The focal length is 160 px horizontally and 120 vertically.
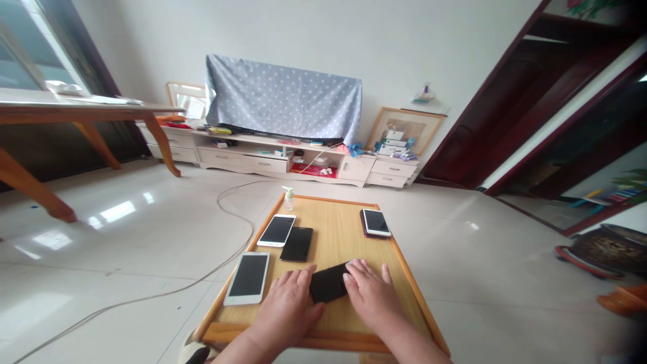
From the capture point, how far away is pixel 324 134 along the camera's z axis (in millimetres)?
1656

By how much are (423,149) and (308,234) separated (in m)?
2.103

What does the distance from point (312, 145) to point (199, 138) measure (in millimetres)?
1202

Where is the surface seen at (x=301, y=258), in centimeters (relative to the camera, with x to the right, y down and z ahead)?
(-6.1, 24.5, 41.2)

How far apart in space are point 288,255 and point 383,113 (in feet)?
6.432

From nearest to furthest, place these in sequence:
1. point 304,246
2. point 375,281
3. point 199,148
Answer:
point 375,281 → point 304,246 → point 199,148

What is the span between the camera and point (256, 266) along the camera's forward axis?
37.9 centimetres

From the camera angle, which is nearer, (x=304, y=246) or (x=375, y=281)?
(x=375, y=281)

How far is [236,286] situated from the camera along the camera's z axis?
0.331 metres

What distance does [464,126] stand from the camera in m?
1.949

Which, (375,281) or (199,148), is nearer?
(375,281)

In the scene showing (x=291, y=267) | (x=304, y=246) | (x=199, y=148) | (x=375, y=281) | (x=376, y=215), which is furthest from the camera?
(x=199, y=148)

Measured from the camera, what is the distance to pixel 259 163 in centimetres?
174.6

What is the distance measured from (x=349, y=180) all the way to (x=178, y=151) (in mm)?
1984

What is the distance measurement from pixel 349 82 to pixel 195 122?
1693 mm

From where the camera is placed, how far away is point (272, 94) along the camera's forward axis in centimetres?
144.9

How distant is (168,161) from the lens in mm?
1569

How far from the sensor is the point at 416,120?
1.770 metres

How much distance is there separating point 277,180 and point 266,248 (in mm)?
1404

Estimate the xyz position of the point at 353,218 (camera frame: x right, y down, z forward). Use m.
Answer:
(0.110, 0.164, 0.618)

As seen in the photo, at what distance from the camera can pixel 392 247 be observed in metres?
0.503

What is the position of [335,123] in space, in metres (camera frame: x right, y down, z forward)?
(0.100, -0.819, 1.579)

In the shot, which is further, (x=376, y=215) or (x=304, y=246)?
(x=376, y=215)
